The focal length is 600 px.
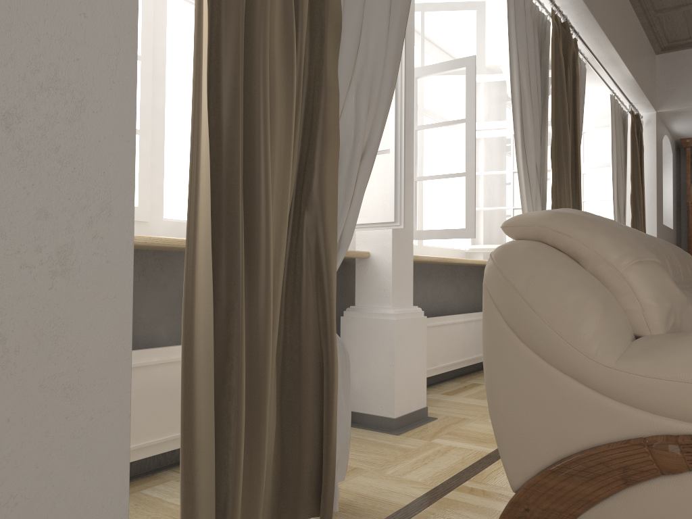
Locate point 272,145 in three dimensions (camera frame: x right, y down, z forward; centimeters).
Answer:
(-17, -27, 142)

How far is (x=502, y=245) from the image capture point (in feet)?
5.66

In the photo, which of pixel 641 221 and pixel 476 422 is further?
pixel 641 221

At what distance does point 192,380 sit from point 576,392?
3.09 ft

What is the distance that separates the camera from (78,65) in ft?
3.01

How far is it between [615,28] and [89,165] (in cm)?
431

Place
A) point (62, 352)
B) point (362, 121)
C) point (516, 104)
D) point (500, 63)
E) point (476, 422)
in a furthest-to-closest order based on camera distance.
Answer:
point (500, 63) → point (516, 104) → point (476, 422) → point (362, 121) → point (62, 352)

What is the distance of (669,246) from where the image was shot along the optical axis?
98.9 inches

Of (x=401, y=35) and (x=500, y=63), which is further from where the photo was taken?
(x=500, y=63)

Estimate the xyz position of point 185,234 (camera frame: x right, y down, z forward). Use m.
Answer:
(-0.63, -0.10, 2.36)

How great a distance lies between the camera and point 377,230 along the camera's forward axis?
9.11 ft

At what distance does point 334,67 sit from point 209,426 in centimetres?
100

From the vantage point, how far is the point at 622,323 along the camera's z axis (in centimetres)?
154

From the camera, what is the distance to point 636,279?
157 cm

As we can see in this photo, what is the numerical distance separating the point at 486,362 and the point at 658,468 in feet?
1.58

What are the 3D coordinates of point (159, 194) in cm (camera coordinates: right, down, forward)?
(-70, -24, 226)

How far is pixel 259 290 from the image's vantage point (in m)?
1.35

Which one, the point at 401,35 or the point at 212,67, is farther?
the point at 401,35

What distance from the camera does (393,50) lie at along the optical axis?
2045 mm

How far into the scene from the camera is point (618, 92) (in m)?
5.21

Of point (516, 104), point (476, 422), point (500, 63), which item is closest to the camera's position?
point (476, 422)

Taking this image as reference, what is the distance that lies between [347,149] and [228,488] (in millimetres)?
1039

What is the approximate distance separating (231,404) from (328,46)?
98 cm
